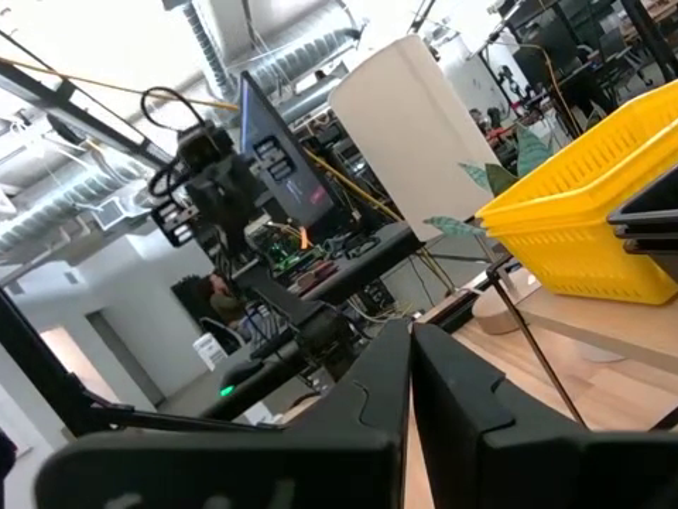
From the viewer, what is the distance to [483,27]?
4263mm

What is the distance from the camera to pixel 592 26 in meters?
3.715

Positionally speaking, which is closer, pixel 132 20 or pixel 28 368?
pixel 28 368

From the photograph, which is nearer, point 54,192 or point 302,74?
point 54,192

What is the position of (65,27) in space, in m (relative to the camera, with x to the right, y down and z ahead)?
(-1.585, -1.319, 2.747)

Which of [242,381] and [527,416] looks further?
[242,381]

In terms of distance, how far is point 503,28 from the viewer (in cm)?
407.2

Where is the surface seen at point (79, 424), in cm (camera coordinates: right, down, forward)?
(-38.8, 25.6, 70.5)

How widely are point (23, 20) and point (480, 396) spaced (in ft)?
10.698

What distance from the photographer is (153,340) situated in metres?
4.448

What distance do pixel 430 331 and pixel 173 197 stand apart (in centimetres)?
54.6

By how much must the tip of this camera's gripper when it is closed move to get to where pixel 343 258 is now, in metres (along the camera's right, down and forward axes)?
(-0.001, -0.008, 1.258)

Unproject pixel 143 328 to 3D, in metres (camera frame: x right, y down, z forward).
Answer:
(-1.842, 0.702, 4.429)

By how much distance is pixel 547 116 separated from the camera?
152.51 inches

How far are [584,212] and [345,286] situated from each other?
0.925 metres

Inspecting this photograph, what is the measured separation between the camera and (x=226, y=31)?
3.672m

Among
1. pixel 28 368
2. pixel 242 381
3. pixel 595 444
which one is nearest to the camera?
pixel 595 444

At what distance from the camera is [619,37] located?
3584mm

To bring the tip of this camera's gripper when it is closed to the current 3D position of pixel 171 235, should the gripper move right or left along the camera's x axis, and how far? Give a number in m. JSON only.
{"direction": "left", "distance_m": 0.224}

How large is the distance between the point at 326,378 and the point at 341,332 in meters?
0.116

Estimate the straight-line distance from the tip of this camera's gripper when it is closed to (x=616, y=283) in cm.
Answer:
16.8

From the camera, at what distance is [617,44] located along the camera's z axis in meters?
3.588

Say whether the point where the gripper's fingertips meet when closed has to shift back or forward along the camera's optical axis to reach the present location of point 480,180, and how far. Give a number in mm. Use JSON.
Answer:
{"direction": "forward", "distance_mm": 365}

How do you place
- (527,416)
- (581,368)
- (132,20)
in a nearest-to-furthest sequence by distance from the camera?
(527,416)
(581,368)
(132,20)

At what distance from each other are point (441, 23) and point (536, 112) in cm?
130.0

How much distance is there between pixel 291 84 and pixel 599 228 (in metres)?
4.328

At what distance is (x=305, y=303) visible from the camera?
768 mm
